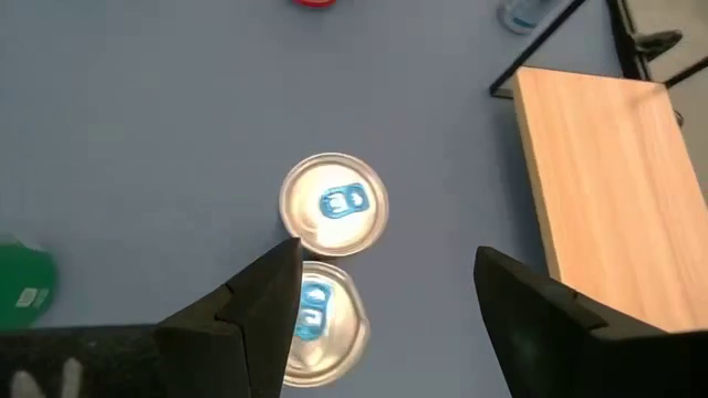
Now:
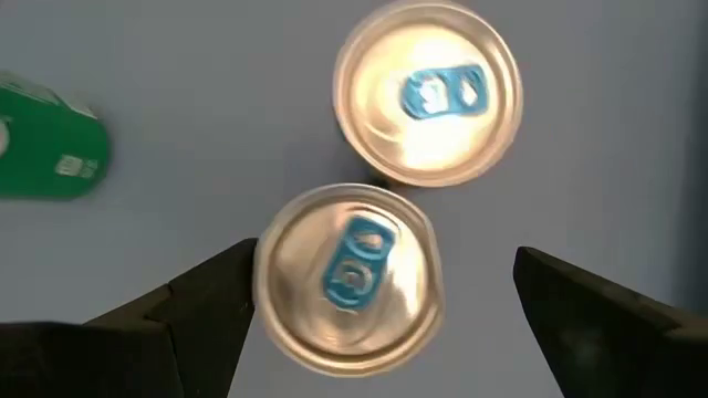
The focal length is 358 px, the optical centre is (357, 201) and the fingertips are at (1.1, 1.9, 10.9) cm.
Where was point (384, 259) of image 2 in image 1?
[326, 304]
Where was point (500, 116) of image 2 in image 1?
[377, 210]
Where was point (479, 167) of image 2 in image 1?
[369, 240]
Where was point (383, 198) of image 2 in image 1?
[319, 267]
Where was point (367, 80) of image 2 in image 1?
[298, 197]
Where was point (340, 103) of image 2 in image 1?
[283, 213]
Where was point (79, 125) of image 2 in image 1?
[33, 256]
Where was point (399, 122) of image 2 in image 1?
[320, 220]
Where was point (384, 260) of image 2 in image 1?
[326, 304]
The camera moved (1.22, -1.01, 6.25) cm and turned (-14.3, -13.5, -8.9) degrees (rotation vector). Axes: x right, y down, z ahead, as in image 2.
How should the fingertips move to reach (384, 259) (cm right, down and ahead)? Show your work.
Same point in image 1: (326, 304)
Lens distortion: small
Corrected for the turn = (326, 304) rotated by (14.3, 13.5, 8.9) degrees = (402, 213)
Shift in y = 213 − 259 = -46 px
Pixels from centre = 213 − 201 = 12 px
Depth = (focal length × move down − pixels from centre × move ahead) / shift = (358 × (-1.01) − 12 × 6.25) / (-46) = (-361.58 − 75) / (-46) = -436.58 / (-46) = 9.5 cm
Right of the camera = (x − centre x) × depth / focal length = (384 − 357) × 9.5 / 358 = 0.7 cm
Down from the camera = (y − centre y) × depth / focal length = (259 − 201) × 9.5 / 358 = 1.5 cm
From the fingertips = (right, down, depth) − fingertips = (0.7, 1.5, 9.5) − (1.1, 1.9, 10.9) = (-0.4, -0.4, -1.4) cm
Between the fingers? yes
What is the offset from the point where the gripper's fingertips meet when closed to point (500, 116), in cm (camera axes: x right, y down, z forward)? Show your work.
Same point in image 1: (377, 210)
Lens distortion: small
Corrected for the turn = (377, 210) rotated by (14.3, 13.5, 8.9) degrees = (472, 128)
Shift in x = 472 − 500 = -28 px
Pixels from centre = 472 − 357 = 115 px
Depth = (focal length × move right − pixels from centre × move ahead) / shift = (358 × 1.22 − 115 × 6.25) / (-28) = (436.76 − 718.75) / (-28) = -281.99 / (-28) = 10.1 cm
Right of the camera = (x − centre x) × depth / focal length = (500 − 357) × 10.1 / 358 = 4.0 cm
Down from the camera = (y − centre y) × depth / focal length = (116 − 201) × 10.1 / 358 = -2.4 cm
From the fingertips = (right, down, depth) − fingertips = (4.0, -2.4, 10.1) − (1.1, 1.9, 10.9) = (2.9, -4.3, -0.8) cm
Between the fingers? no
